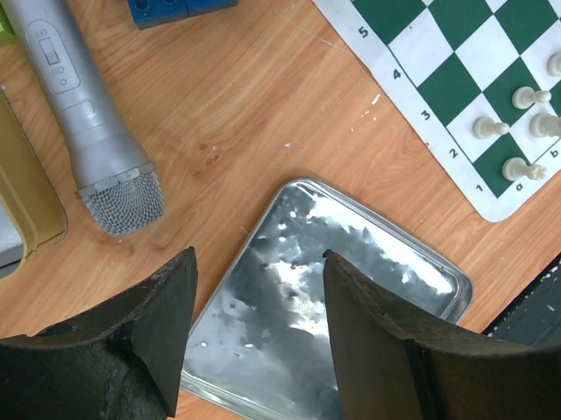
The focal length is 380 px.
### Which one is closer up, pixel 504,79 or pixel 141,165?
pixel 141,165

### i need the depth for pixel 394,278
I need it in inches. Number only.
11.9

### how far away is pixel 14,328 from the camera in this shot
I need it in inches. Number only.
10.2

### How far from the camera would you say pixel 486,193 is (inches)? Number only.
11.9

